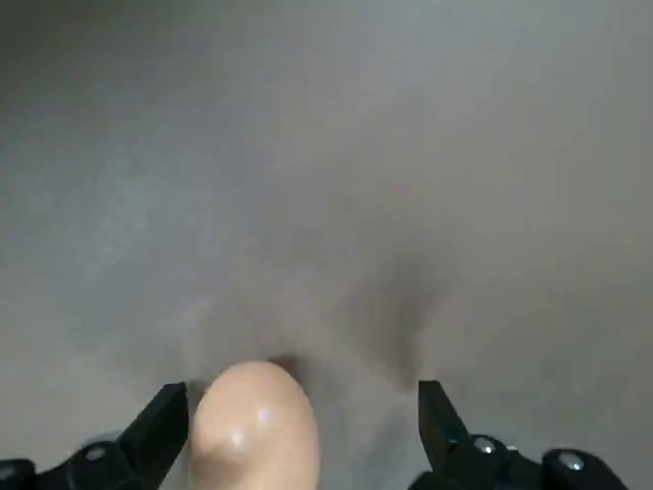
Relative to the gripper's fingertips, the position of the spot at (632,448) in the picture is lower.
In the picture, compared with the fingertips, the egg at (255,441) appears lower.
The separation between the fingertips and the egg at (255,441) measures 40 millimetres.
